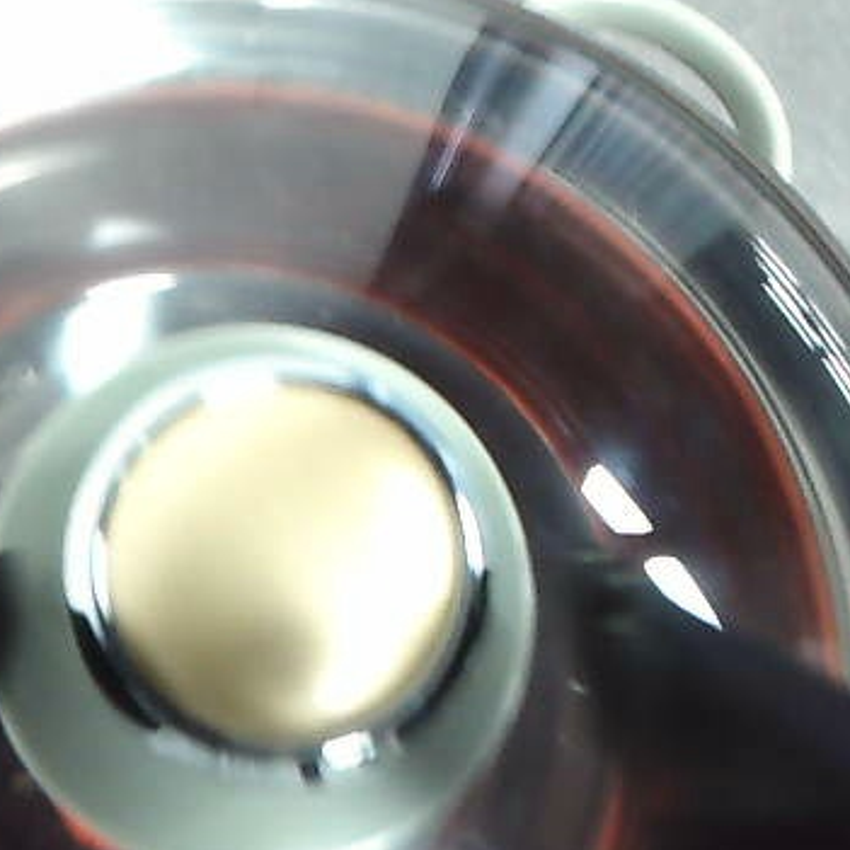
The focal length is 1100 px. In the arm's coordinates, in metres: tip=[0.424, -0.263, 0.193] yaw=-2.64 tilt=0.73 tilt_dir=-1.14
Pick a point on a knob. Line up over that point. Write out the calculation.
Knob: at (274, 592)
Going straight down, the gripper lands at: (290, 584)
Error right in the picture ≈ -0.003 m
Error up in the picture ≈ -0.003 m
Picture right, in the arm's axes = (cos(yaw), sin(yaw)) = (cos(-2.64), sin(-2.64)) = (-0.877, -0.481)
Picture up, in the arm's axes = (-sin(yaw), cos(yaw)) = (0.481, -0.877)
Move = error right · picture right + error up · picture up = -0.003 · (-0.877, -0.481) + (-0.003) · (0.481, -0.877) = (0.001, 0.004) m
Goal = tip + move = (0.424, -0.263) + (0.001, 0.004) = (0.425, -0.259) m
Length of the move = √(0.001² + 0.004²) = 0.004 m
Lined up before the move (within 0.02 m)? 0.004 < 0.02, so yes
